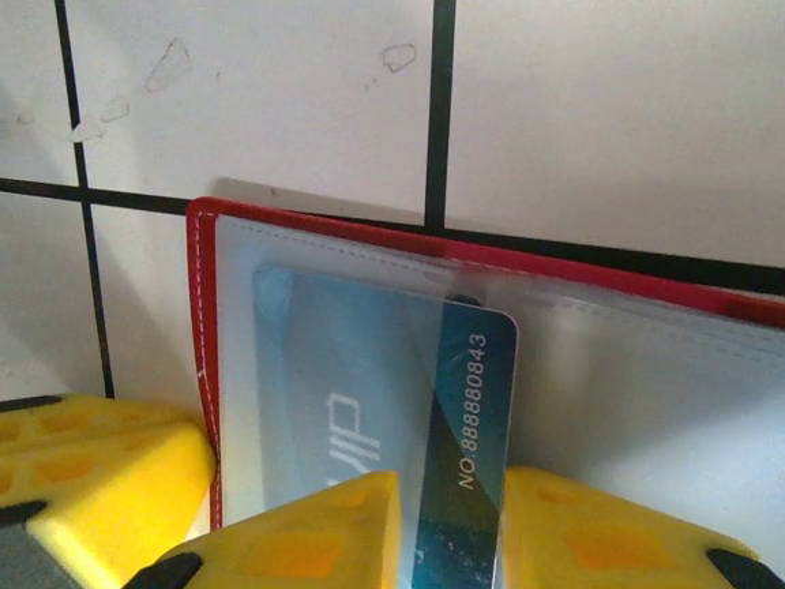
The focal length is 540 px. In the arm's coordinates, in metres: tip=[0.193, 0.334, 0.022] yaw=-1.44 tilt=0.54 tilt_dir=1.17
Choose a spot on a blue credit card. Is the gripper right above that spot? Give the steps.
Blue credit card: pixel (470, 432)
Spot straight below the gripper: (447, 499)
Offset right in the image: about 0.004 m
Offset up in the image: about 0.014 m
Image right, in the arm's axes = (cos(yaw), sin(yaw)) = (cos(-1.44), sin(-1.44)) = (0.130, -0.991)
Image up, in the arm's axes = (-sin(yaw), cos(yaw)) = (0.991, 0.130)
Move = offset right * image right + offset up * image up = 0.004 * (0.130, -0.991) + 0.014 * (0.991, 0.130) = (0.014, -0.002) m
Target = tip + move = (0.193, 0.334) + (0.014, -0.002) = (0.207, 0.332) m
Length of the move = sqrt(0.014^2 + (-0.002)^2) = 0.014 m
Lined up (within 0.02 m)? 0.014 < 0.02, so yes
